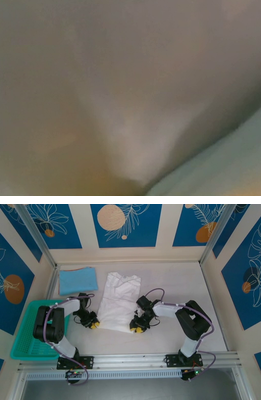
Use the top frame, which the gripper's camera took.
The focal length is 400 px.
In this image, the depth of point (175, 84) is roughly 6 cm.
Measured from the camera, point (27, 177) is 7 cm away.
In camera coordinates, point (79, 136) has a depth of 6 cm.
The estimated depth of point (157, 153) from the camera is 8 cm.
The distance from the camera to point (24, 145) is 6 cm.
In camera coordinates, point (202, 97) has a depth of 7 cm.
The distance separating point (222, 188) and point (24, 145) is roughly 4 cm.
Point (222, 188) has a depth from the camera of 7 cm.
